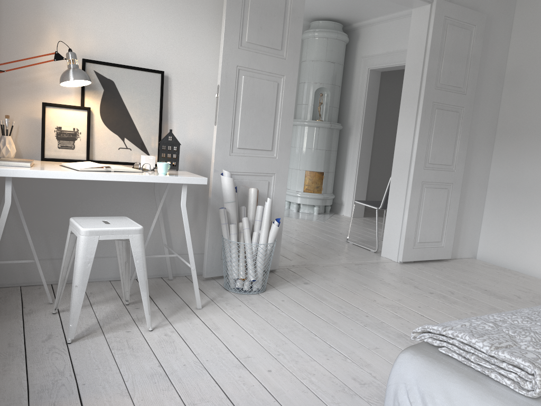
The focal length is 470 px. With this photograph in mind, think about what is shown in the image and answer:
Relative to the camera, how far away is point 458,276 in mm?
4069

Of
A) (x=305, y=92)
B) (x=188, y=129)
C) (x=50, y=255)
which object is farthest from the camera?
(x=305, y=92)

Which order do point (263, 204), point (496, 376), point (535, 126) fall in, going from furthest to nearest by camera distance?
point (535, 126) → point (263, 204) → point (496, 376)

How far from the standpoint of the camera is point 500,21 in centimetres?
453

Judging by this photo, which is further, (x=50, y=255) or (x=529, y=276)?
(x=529, y=276)

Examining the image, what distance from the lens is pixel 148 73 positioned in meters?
2.97

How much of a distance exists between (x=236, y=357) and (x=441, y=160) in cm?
299

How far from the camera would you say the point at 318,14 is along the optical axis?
21.2ft

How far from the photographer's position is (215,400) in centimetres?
182

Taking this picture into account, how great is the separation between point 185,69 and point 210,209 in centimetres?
95

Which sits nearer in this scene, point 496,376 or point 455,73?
point 496,376

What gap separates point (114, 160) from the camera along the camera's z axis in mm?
2923

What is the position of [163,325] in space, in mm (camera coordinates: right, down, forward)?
(-565, 654, 2472)

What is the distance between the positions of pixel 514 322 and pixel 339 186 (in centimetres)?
589

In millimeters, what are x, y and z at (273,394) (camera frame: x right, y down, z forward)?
(12, 784, 1902)

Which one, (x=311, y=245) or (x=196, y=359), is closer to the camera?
(x=196, y=359)

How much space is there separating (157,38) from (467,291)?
2920 millimetres

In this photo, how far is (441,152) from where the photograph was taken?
4332 mm

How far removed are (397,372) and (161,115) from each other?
91.4 inches

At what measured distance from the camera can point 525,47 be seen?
450 centimetres

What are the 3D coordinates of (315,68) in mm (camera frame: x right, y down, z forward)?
(637, -1873, 6608)

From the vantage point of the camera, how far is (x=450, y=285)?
3.78 meters

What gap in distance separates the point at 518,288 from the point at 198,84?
3.02 metres
